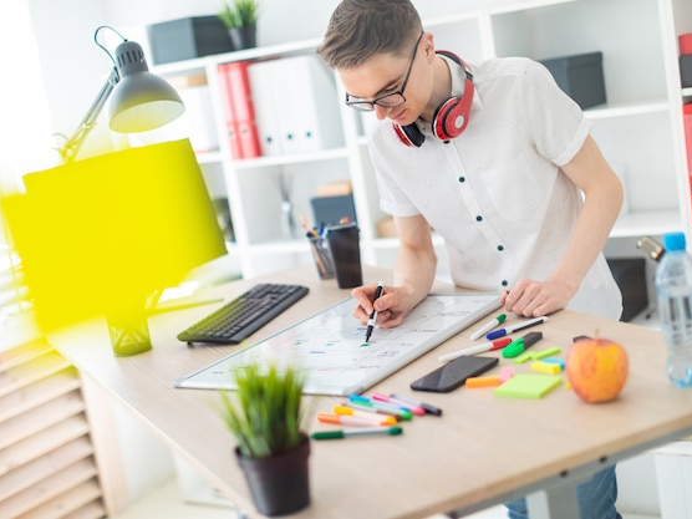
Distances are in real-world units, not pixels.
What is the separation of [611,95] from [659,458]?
3.91ft

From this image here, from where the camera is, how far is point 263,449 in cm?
116

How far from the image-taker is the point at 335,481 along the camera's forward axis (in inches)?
49.5

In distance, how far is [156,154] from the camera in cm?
247

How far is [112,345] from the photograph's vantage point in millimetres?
2108

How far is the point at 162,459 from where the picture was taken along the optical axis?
3.92m

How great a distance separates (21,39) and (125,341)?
214 cm

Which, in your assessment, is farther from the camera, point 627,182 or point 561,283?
point 627,182

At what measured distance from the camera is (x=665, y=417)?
1.27 m

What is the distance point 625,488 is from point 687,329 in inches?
78.6

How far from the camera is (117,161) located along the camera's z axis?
2411 millimetres

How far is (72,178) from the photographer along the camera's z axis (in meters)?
2.30

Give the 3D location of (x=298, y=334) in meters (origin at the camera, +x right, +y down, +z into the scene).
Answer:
(-0.10, 0.16, 1.99)

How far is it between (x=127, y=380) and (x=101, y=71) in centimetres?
236

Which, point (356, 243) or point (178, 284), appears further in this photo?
point (178, 284)

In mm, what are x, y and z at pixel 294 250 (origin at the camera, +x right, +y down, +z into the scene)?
(-200, -34, 3632)

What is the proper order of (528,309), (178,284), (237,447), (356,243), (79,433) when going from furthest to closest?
(79,433)
(178,284)
(356,243)
(528,309)
(237,447)

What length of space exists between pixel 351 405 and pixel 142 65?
43.4 inches

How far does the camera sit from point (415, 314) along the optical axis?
1.96 meters

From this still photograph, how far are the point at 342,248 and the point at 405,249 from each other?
0.18m

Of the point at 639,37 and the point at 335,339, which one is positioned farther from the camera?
the point at 639,37

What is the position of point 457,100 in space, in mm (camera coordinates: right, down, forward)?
(227, -325, 1917)

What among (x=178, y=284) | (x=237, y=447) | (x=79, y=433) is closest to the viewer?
(x=237, y=447)
